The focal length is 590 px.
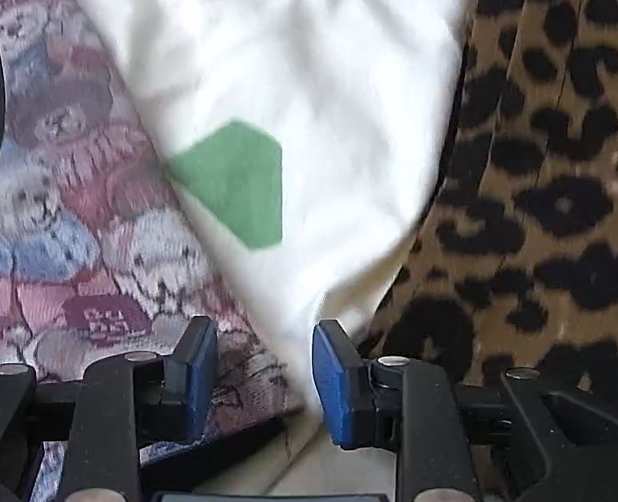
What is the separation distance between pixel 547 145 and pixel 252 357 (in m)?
0.110

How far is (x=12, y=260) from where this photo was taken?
185 millimetres

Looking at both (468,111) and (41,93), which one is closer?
(468,111)

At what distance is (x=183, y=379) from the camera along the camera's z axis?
9.7 centimetres

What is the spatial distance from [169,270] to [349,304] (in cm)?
5.8

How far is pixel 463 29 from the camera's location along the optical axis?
232mm

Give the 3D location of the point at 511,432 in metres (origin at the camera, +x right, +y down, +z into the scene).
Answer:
(0.030, 0.027, 0.082)

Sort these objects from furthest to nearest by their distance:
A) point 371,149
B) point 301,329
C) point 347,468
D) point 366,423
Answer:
point 371,149
point 301,329
point 347,468
point 366,423

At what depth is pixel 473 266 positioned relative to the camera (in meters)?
0.177

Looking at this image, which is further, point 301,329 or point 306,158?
point 306,158

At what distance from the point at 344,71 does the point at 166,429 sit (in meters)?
0.179

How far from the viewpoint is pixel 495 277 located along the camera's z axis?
17.5 centimetres

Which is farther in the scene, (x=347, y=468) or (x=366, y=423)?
(x=347, y=468)

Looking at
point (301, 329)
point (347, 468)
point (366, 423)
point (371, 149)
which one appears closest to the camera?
point (366, 423)

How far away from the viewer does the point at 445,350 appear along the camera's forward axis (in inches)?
6.55

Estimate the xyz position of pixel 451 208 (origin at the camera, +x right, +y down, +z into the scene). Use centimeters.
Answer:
(4.6, -1.3, 18.9)

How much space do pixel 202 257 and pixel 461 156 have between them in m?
0.092

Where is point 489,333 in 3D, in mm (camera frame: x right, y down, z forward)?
(53, 25, 169)

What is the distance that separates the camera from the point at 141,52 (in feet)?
0.805

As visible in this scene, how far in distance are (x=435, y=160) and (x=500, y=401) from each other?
131 millimetres

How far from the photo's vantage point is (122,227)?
19.4cm

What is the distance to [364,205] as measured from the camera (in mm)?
205
